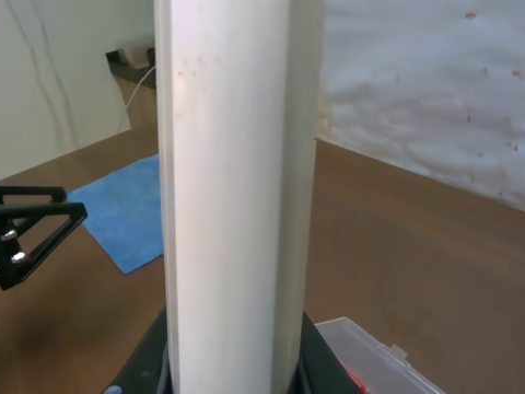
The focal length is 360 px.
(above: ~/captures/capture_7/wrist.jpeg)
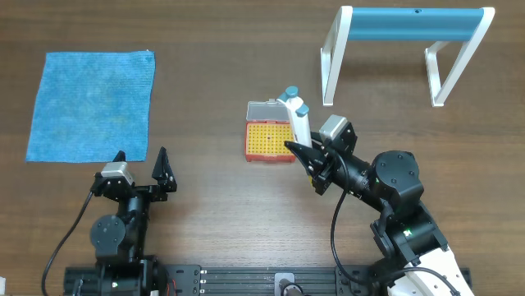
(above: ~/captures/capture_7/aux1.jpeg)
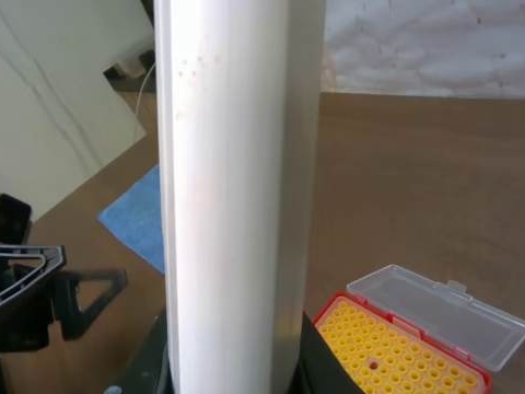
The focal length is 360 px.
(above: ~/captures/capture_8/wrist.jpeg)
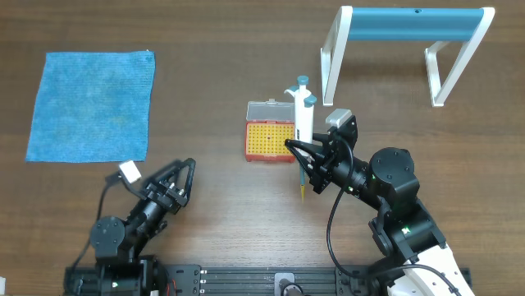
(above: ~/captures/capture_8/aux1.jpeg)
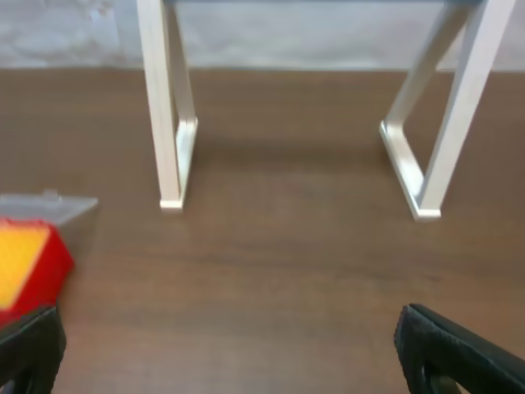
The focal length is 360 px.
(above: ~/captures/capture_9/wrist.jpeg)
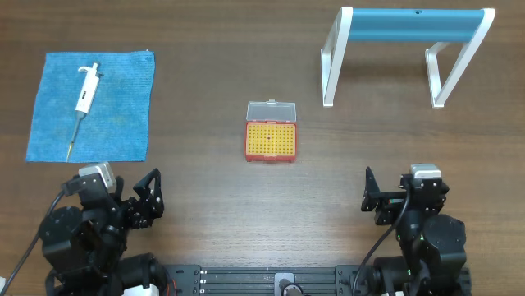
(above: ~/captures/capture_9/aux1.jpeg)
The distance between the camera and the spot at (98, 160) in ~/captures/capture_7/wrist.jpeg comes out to 79.9 centimeters.
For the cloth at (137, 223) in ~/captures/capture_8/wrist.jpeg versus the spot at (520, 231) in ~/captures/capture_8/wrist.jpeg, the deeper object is the cloth at (137, 223) in ~/captures/capture_8/wrist.jpeg.
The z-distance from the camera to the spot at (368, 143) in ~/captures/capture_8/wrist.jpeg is 57.5 centimeters.
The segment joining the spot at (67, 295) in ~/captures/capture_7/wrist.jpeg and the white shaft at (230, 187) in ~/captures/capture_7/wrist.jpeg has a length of 51.1 centimeters.
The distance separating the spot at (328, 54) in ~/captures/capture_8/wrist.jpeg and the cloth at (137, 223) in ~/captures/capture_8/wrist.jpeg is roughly 47.7 centimeters.
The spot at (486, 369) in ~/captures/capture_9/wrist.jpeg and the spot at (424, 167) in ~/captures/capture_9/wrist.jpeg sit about 44.5 centimeters from each other.
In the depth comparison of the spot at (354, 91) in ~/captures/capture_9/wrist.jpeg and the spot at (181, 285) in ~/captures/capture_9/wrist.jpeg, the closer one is the spot at (181, 285) in ~/captures/capture_9/wrist.jpeg.
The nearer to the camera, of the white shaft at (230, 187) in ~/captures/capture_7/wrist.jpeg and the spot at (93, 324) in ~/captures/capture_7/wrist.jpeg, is the white shaft at (230, 187) in ~/captures/capture_7/wrist.jpeg.
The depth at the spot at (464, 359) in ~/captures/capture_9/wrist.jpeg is 7.4 centimeters.
